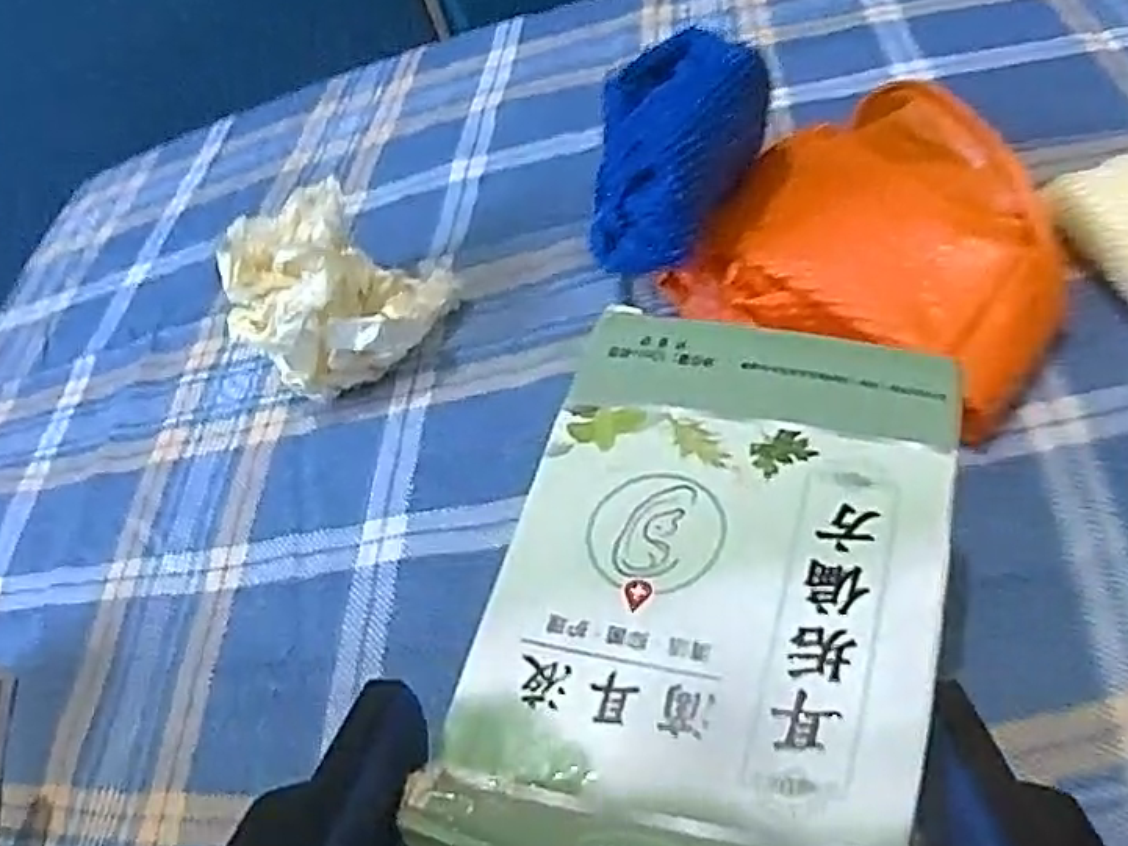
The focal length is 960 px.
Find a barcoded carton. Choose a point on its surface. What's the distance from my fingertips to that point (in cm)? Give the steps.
Where the fingertips would meet: pixel (674, 717), depth ~ 12.9 cm
Barcoded carton: pixel (656, 834), depth ~ 9.5 cm
Ahead = object depth - fingertip depth = 9.5 - 12.9 = -3.4 cm
Right of the fingertips ~ -0.2 cm
Down from the fingertips ~ 0.4 cm
Total distance = sqrt(ahead**2 + right**2 + down**2) = sqrt((-3.4)**2 + (-0.2)**2 + 0.4**2) = 3.4 cm
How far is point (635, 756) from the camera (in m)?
0.101
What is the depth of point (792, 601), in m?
0.110
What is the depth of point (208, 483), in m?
0.246
